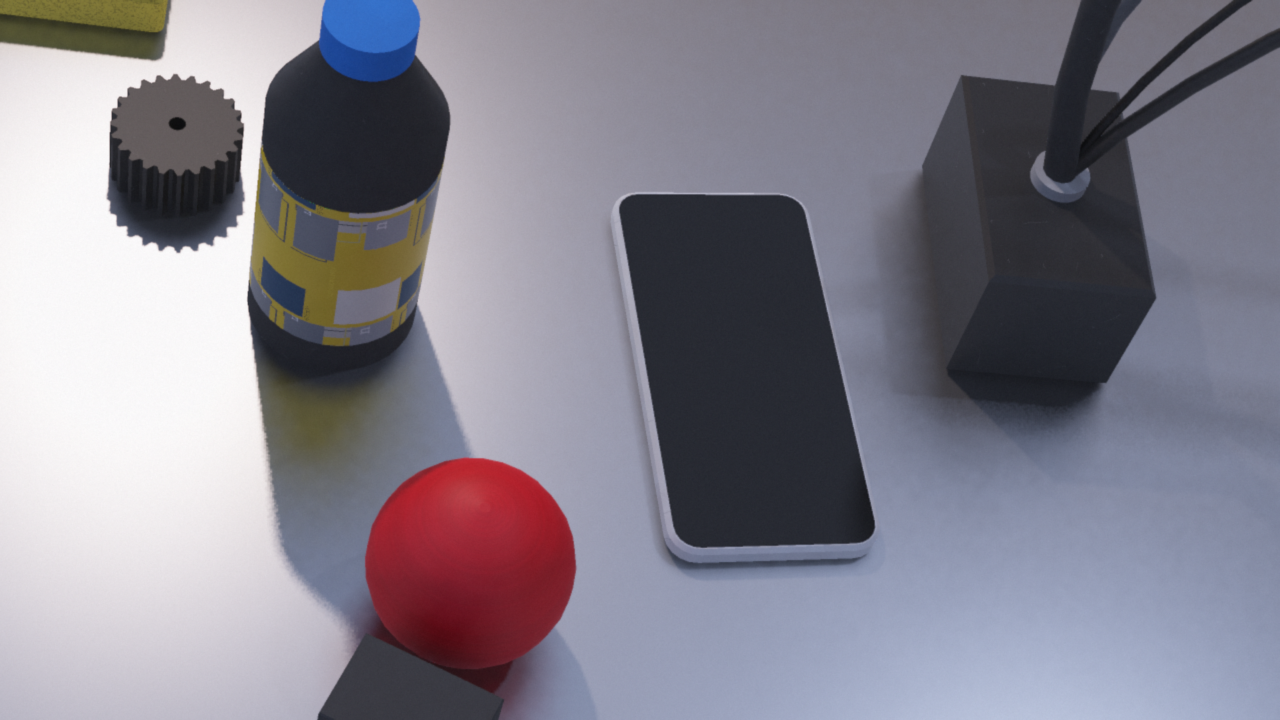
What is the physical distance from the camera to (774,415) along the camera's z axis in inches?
34.09

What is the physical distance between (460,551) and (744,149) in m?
0.262

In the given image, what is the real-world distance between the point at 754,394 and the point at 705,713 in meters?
0.125

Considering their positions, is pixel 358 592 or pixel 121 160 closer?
pixel 358 592

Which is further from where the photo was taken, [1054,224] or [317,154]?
[1054,224]

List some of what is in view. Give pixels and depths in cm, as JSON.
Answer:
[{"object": "bottle", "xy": [347, 189], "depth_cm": 77.3}, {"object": "gear", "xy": [175, 145], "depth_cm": 86.7}]

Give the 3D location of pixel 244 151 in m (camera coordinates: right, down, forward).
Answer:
(-0.145, -0.076, 0.901)

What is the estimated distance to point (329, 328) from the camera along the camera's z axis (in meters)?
0.832

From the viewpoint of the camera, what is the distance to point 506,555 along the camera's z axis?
74.8cm

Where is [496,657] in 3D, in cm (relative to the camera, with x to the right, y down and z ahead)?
(-4.5, 9.2, 76.3)

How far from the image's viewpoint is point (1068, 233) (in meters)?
0.875

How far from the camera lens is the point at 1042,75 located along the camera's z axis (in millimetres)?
1000

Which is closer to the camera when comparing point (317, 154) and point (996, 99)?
point (317, 154)

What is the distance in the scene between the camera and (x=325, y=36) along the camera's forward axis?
0.749 m

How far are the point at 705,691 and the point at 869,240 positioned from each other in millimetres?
210

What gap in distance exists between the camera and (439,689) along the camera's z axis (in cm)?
73.5

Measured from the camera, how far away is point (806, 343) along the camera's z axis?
2.911 feet

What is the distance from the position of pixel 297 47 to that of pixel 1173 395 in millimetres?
355
